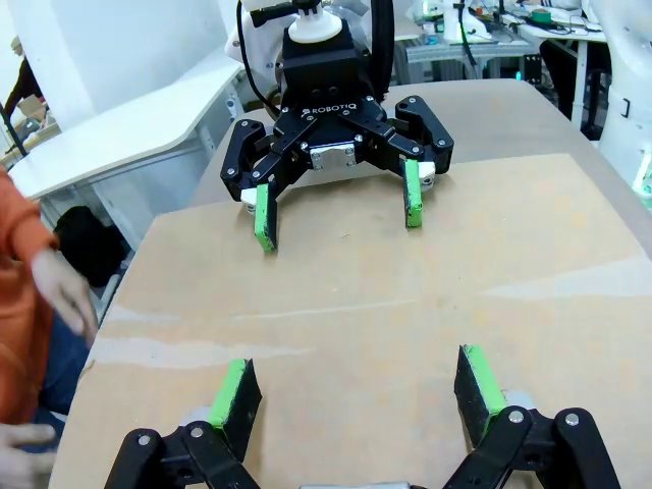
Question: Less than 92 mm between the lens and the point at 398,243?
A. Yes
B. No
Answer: B

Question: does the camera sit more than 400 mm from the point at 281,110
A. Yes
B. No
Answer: B

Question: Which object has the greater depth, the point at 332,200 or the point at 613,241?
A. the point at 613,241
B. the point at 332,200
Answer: B

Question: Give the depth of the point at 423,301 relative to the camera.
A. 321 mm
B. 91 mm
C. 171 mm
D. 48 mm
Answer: C

